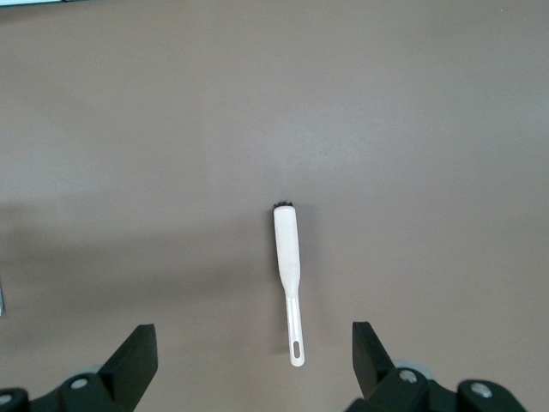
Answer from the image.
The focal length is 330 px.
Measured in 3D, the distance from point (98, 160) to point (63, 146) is 6.8 cm.
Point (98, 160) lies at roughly 61.2 cm from the camera.
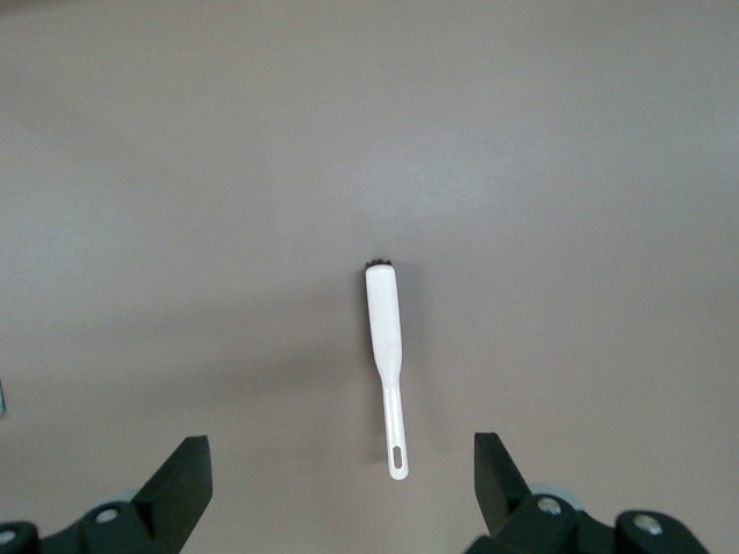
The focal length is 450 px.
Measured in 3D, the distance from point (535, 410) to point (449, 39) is 53.0 cm.
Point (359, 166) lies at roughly 60.7 cm from the camera.
